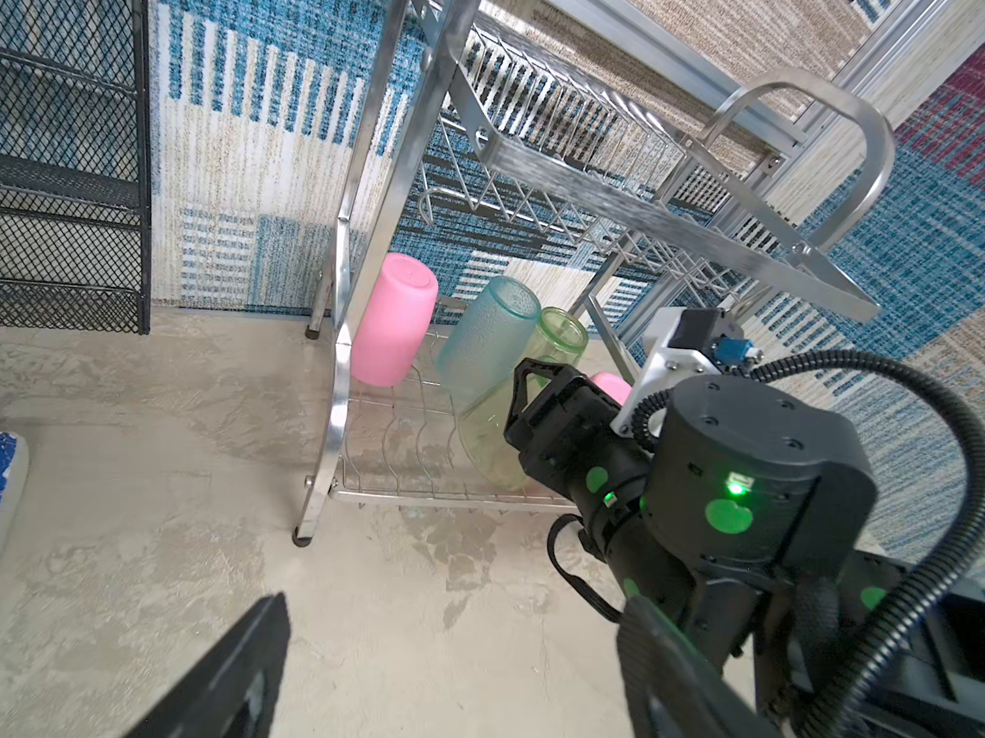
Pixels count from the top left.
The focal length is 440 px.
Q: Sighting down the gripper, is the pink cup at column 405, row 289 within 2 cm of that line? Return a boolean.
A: False
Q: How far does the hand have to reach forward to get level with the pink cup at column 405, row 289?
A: About 30.4 cm, forward only.
